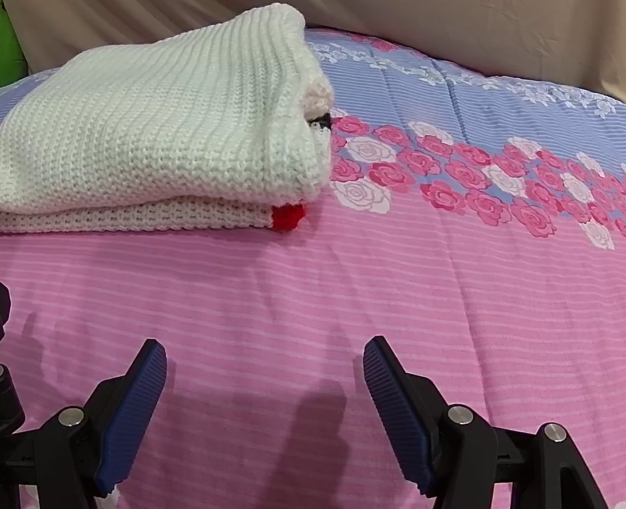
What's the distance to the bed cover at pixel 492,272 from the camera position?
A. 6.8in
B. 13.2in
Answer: A
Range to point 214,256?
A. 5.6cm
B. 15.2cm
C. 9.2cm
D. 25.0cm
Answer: B
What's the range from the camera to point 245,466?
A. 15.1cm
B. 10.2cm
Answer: B
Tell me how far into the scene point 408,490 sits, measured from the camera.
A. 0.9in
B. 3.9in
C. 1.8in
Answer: B
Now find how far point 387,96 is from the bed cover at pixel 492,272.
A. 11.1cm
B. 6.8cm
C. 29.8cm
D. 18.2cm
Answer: D
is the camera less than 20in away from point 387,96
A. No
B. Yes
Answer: B
